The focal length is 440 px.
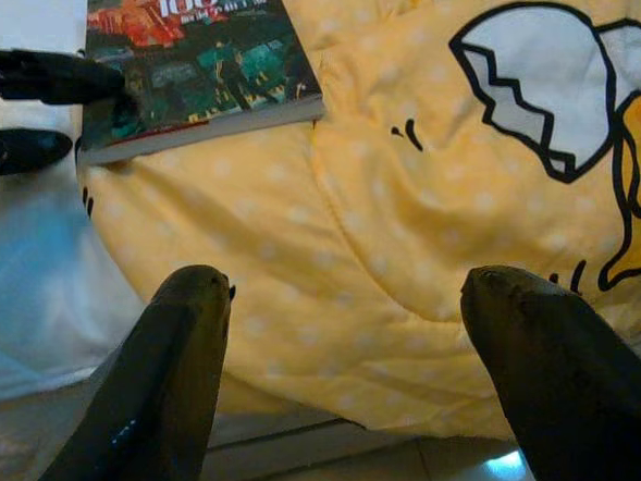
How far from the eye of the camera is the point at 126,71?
11.07 inches

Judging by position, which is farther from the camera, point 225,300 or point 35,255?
point 35,255

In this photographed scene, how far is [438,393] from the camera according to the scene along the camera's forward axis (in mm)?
282

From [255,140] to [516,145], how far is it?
15.2cm

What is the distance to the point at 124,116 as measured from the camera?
262 millimetres

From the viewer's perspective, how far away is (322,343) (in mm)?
251

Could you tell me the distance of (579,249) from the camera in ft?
0.860

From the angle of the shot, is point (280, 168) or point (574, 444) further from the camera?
point (280, 168)

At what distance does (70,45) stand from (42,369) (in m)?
0.242

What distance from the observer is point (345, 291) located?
245mm

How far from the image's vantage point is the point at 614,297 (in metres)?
0.286

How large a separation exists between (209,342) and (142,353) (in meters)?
0.019

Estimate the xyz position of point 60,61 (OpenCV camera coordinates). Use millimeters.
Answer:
(-144, -99, 243)

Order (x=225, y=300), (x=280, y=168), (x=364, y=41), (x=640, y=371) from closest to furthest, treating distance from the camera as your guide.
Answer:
1. (x=640, y=371)
2. (x=225, y=300)
3. (x=280, y=168)
4. (x=364, y=41)

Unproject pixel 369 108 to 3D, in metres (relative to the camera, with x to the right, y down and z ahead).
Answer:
(0.030, -0.080, 0.269)

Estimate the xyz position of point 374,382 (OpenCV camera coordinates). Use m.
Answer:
(0.033, 0.085, 0.267)

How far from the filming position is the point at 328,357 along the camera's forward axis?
0.834 feet

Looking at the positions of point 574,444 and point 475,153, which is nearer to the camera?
point 574,444

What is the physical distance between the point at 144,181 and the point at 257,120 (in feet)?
0.246

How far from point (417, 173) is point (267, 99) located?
0.320 ft

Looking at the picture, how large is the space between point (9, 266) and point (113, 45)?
15.9 centimetres

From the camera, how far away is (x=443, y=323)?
25.9 cm

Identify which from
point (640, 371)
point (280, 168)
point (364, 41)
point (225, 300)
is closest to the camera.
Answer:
point (640, 371)
